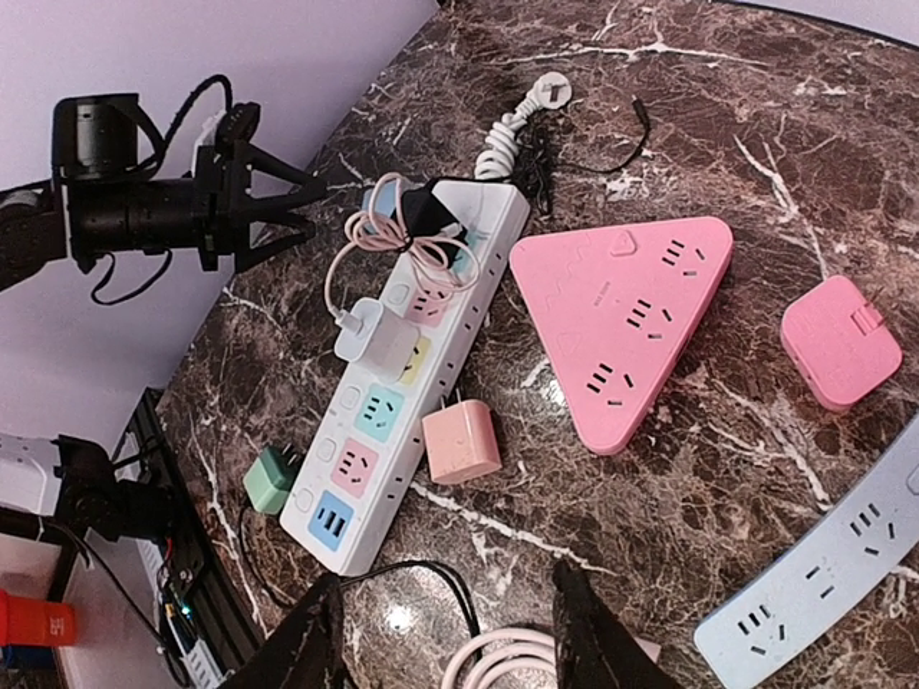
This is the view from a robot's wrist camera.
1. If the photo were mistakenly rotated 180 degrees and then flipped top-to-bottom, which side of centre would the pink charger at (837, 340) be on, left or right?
left
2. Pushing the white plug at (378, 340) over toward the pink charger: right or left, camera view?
right
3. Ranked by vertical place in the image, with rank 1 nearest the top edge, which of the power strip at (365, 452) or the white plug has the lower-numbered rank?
the white plug
